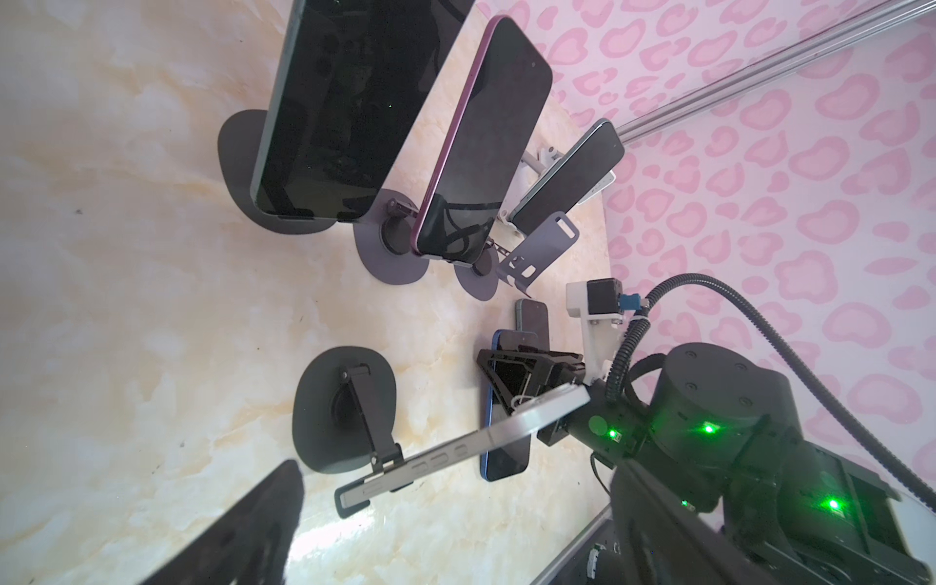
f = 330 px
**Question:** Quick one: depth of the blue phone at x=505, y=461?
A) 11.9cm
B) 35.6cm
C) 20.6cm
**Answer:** B)

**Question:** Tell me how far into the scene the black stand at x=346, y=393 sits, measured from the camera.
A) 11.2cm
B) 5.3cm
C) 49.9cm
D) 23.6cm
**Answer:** D)

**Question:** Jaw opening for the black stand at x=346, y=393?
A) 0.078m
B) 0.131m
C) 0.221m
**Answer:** A)

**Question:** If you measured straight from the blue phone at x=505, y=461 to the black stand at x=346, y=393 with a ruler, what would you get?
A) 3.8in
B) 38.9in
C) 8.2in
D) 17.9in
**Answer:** C)

